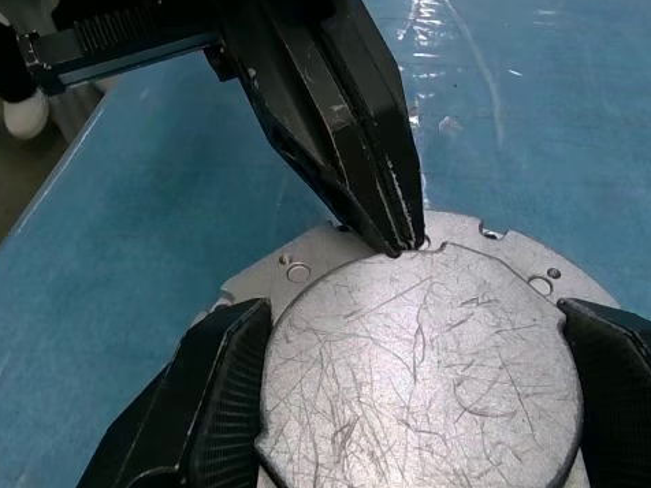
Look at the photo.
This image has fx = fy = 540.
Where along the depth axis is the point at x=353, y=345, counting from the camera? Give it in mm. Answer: approximately 89 millimetres
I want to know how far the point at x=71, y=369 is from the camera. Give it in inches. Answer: approximately 6.2 inches
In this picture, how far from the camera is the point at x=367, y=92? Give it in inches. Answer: approximately 4.3 inches
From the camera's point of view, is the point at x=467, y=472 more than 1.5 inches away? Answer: yes
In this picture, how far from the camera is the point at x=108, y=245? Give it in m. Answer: approximately 0.191 metres
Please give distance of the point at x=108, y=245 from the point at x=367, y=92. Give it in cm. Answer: approximately 12.0 centimetres
